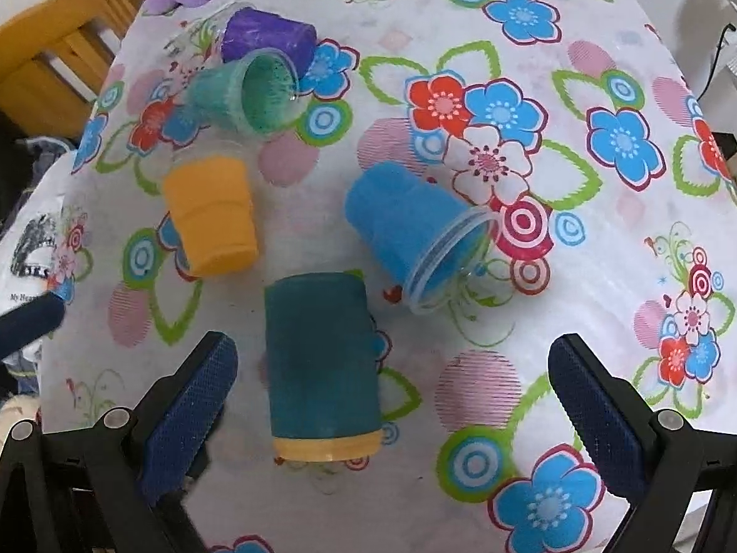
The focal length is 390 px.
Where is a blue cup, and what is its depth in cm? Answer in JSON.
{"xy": [423, 232], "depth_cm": 20.3}
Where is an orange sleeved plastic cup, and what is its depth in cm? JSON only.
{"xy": [207, 193], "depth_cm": 23.5}
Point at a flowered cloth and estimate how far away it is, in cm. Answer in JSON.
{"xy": [535, 97], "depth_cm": 30.6}
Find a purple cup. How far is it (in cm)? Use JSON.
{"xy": [253, 29], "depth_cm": 29.0}
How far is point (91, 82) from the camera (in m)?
0.571
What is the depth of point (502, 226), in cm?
26.9
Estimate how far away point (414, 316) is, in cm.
25.4
